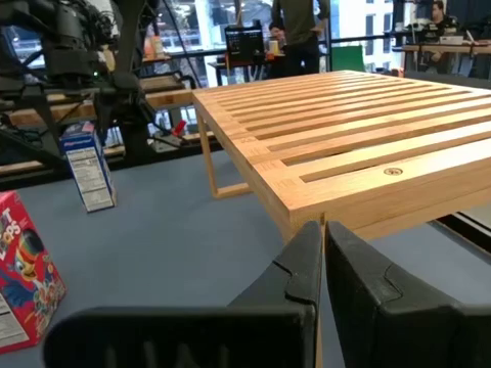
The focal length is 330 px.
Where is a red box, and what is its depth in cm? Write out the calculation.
Position in the image: (17, 286)
Endpoints: (18, 197), (18, 349)
Span in the image = 349 - 197 = 152 px
True span ≈ 13.3 cm
Distance = focal length · true span / span in the image = 330 · 13.3 / 152 = 28.9 cm
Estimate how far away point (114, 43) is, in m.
0.660
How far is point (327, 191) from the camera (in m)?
0.131
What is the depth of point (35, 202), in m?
0.606
